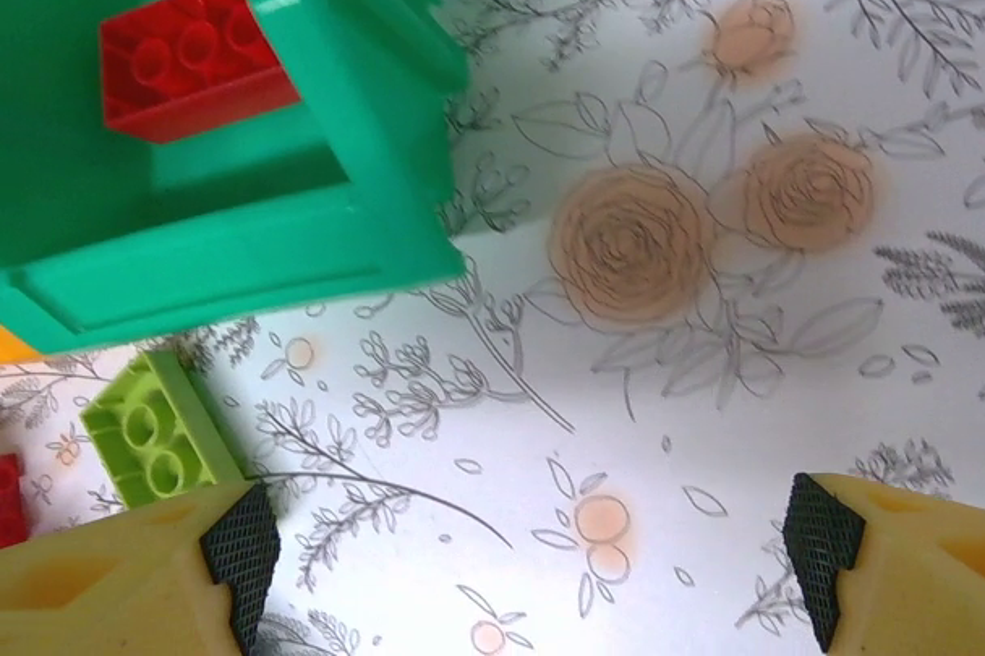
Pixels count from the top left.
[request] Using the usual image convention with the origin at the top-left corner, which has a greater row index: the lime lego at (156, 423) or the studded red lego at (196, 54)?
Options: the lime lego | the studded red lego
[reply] the lime lego
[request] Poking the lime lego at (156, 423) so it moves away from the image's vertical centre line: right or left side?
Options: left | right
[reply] right
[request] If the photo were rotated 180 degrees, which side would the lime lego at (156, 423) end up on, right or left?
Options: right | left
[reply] right
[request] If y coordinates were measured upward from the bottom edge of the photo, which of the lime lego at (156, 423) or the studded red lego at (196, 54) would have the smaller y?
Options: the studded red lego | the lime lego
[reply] the lime lego
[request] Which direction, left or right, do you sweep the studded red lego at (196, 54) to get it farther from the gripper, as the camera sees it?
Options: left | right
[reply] left
